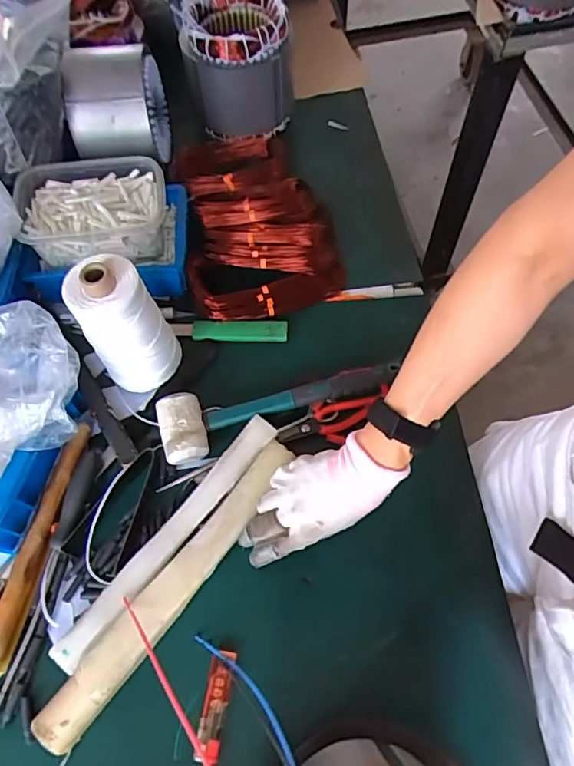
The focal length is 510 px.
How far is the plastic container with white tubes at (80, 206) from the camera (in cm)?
62.0
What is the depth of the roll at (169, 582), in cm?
50.5
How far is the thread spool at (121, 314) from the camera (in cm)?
54.6
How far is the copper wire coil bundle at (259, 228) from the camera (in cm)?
69.6
